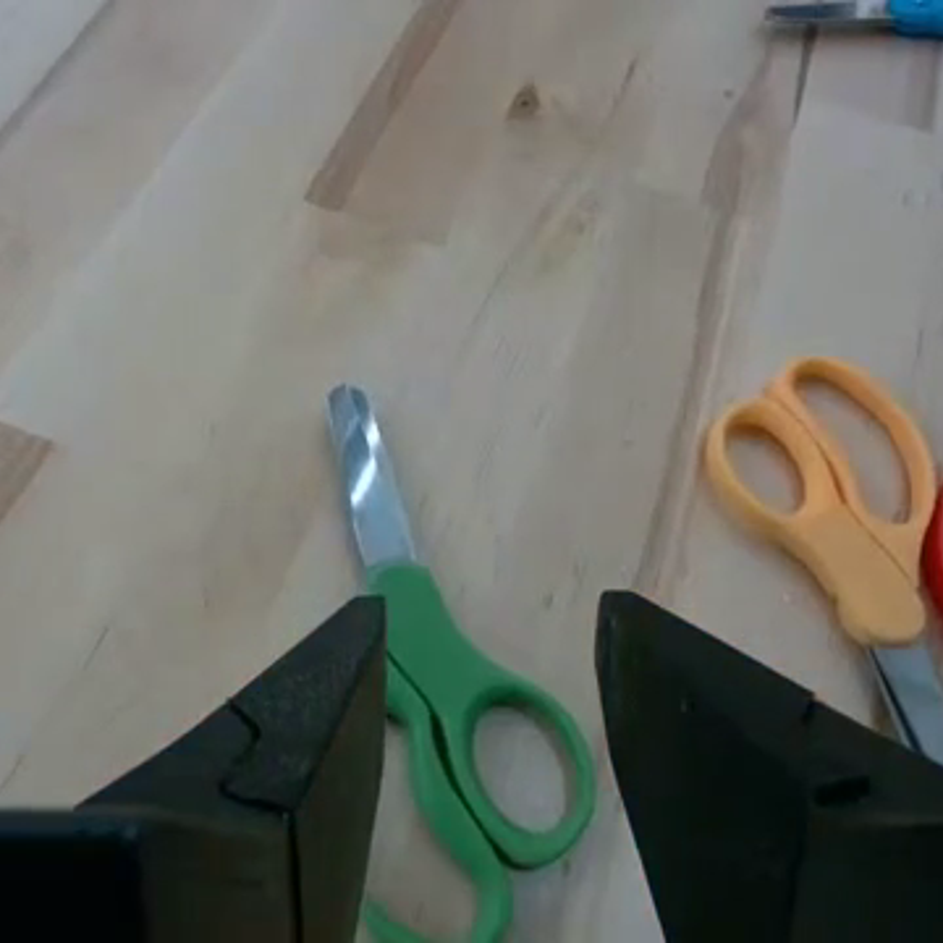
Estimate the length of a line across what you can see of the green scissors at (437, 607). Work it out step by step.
True size ≈ 11.6 cm
Endpoints: (350, 385), (539, 866)
Size in the image = √((539 - 350)² + (866 - 385)²) = 517 px
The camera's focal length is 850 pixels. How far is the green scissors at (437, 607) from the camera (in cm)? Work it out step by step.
Depth = focal length × true size / size in the image = 850 × 11.6 / 517 = 19.1 cm
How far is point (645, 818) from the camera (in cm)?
8.9
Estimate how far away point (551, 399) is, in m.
0.221
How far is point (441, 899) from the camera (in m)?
0.162
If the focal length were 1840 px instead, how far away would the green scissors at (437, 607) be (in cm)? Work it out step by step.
Depth = focal length × true size / size in the image = 1840 × 11.6 / 517 = 41.3 cm
